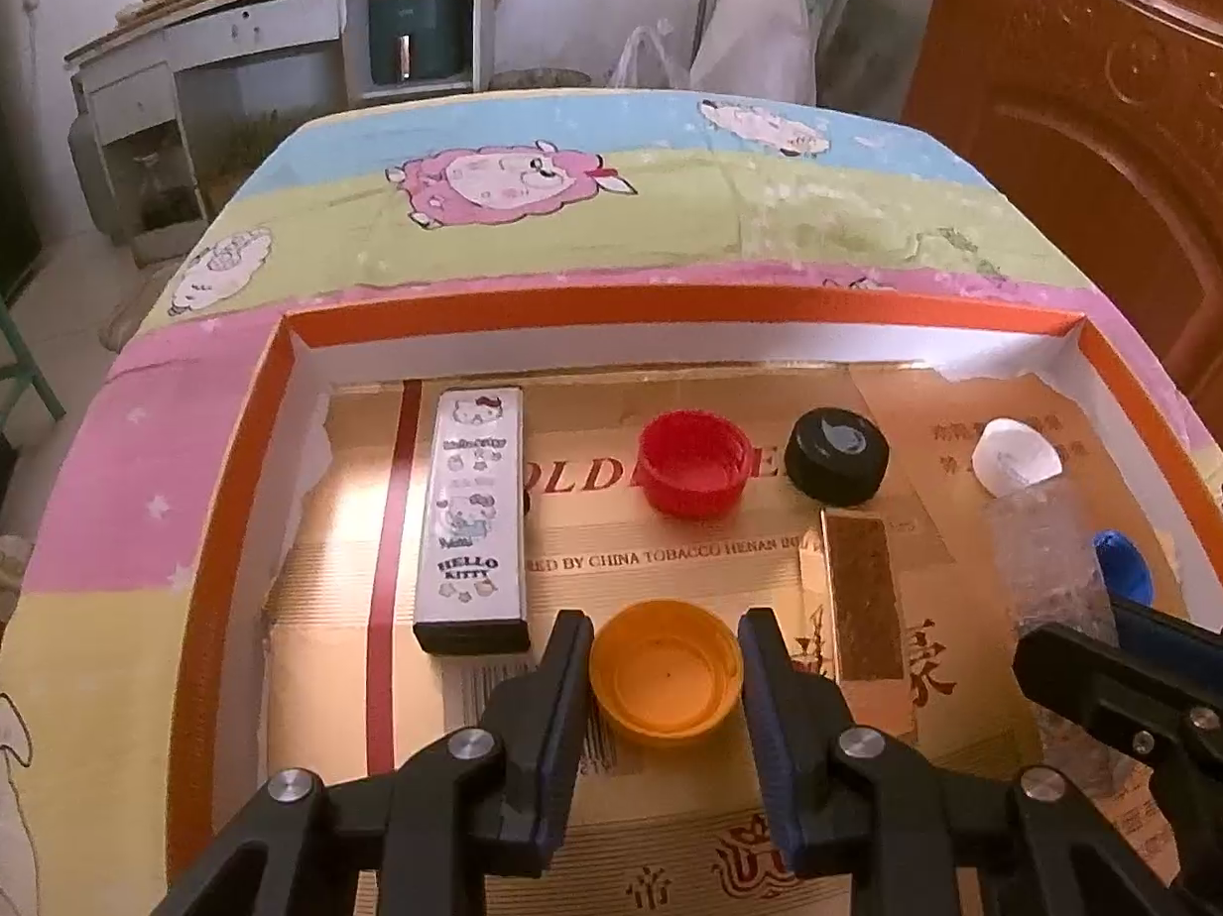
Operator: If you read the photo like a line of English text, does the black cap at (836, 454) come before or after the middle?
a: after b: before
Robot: a
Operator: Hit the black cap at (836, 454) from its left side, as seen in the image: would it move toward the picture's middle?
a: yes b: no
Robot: b
